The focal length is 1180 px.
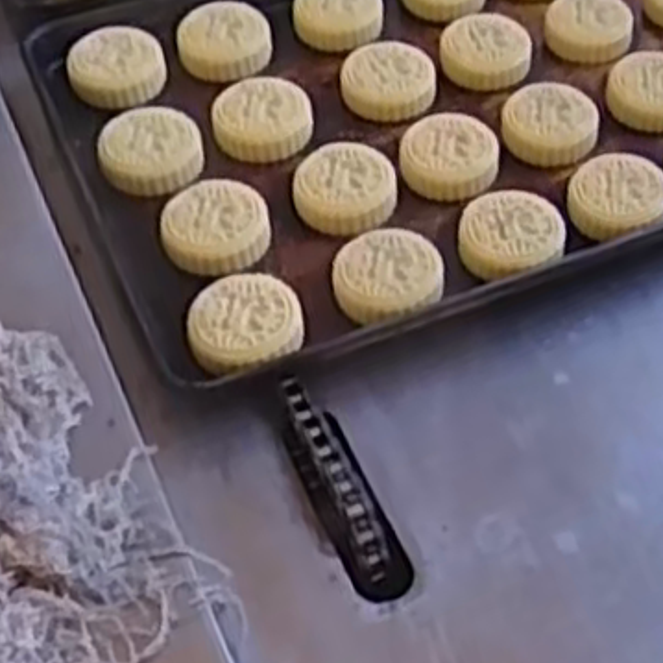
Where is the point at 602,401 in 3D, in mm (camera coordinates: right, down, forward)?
(175, 45, 743)

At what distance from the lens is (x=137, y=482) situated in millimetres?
658

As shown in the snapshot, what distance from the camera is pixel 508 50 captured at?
0.918 meters

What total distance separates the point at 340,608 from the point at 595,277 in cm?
29.8

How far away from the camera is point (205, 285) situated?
783mm

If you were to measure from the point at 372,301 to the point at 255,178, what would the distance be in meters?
0.165

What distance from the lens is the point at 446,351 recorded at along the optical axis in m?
0.779

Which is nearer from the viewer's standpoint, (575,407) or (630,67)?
(575,407)

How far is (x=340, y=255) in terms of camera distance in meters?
0.790

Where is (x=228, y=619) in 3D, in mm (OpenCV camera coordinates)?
(-54, 153, 637)

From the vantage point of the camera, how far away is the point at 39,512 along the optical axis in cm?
61.9

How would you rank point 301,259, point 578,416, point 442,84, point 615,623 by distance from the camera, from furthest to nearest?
point 442,84
point 301,259
point 578,416
point 615,623

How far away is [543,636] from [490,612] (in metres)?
0.033

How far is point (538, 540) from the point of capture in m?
0.684

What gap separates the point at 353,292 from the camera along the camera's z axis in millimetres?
768

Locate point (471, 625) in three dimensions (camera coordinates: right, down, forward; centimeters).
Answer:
(7.9, 16.4, 65.2)

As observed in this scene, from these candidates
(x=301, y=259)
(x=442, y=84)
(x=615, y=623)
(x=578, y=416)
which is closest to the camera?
(x=615, y=623)

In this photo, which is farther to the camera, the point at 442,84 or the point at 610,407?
the point at 442,84

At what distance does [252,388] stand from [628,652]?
0.935 feet

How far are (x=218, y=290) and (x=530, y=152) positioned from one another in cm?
26.0

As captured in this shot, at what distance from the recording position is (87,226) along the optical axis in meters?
0.851

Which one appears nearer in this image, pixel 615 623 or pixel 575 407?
pixel 615 623

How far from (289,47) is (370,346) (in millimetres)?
306
